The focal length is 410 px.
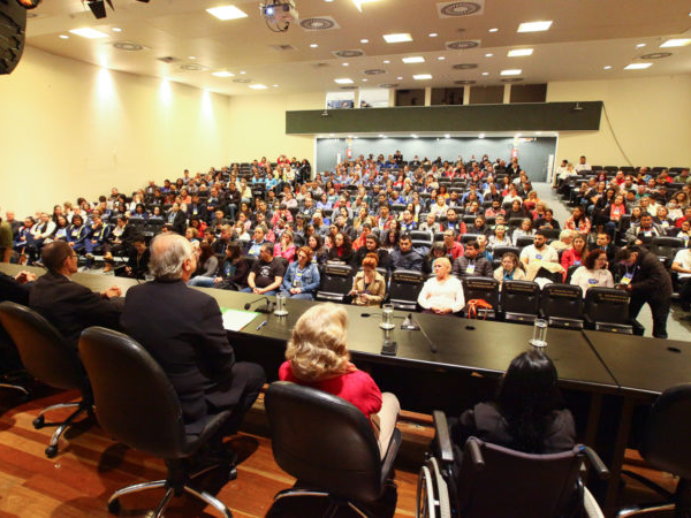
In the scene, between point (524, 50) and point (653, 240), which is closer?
point (653, 240)

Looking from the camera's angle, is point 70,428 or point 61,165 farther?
point 61,165

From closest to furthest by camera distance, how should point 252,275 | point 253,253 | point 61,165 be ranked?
point 252,275 < point 253,253 < point 61,165

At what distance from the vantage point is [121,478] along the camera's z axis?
2.15m

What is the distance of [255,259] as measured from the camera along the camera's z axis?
5.09 meters

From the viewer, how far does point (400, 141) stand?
18.4m

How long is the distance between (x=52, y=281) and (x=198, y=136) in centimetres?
1529

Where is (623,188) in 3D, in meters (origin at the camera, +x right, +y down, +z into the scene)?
(7.06, -1.81, 10.93)

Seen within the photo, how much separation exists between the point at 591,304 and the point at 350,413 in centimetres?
351

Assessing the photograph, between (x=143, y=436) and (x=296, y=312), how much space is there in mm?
1260

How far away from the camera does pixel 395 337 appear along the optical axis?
2.39 metres

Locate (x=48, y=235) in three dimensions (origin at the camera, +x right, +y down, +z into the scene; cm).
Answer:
(-595, -47, 784)

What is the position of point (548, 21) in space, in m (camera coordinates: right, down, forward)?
(3.59, -4.23, 7.53)

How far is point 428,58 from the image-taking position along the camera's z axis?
36.6 ft

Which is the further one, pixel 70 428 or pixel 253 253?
pixel 253 253

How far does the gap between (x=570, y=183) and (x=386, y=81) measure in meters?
6.88

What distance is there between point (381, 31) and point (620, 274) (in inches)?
236

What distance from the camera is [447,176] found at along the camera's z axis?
13782mm

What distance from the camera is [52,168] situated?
10098 millimetres

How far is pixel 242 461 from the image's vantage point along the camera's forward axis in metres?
2.34

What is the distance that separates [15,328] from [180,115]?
14.6m

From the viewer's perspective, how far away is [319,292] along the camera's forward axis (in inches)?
186

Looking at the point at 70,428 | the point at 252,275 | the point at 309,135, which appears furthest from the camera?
the point at 309,135
